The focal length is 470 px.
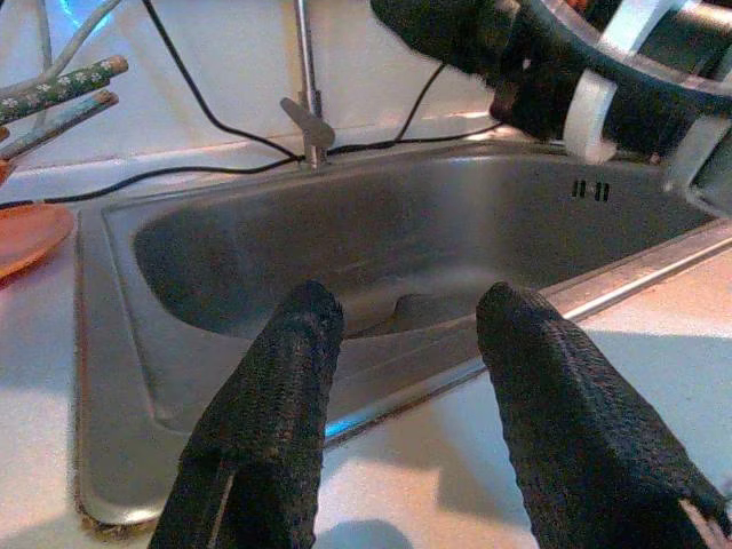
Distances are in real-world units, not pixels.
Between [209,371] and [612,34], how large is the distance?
164mm

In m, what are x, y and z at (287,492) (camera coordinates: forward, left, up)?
(0.061, 0.011, -0.028)

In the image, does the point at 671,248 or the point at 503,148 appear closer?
the point at 671,248

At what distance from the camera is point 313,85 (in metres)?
0.528

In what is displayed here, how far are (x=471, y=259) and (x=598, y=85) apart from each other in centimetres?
50.0

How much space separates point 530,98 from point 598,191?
15.98 inches

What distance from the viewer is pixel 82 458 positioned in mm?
124

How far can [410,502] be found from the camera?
0.109 metres

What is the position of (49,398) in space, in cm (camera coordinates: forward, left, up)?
(16.2, 11.3, -4.3)

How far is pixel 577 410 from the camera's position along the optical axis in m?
0.064

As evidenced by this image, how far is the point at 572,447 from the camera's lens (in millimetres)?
63

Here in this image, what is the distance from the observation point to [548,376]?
0.071 m

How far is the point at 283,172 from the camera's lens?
54.8 centimetres

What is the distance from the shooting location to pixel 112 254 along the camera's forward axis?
0.306 meters

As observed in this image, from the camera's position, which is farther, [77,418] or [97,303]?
[97,303]

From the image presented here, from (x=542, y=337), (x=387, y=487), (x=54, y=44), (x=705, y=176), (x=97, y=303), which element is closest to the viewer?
(x=542, y=337)

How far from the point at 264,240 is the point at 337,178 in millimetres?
114

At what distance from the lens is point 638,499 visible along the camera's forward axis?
0.178 feet

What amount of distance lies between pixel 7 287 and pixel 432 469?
281 millimetres

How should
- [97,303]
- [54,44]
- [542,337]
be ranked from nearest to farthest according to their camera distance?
[542,337] → [97,303] → [54,44]

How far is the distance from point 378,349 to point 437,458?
1.88 inches

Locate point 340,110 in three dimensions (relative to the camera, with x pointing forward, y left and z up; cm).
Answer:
(61.9, 3.9, 22.2)

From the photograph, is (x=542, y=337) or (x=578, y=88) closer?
(x=542, y=337)
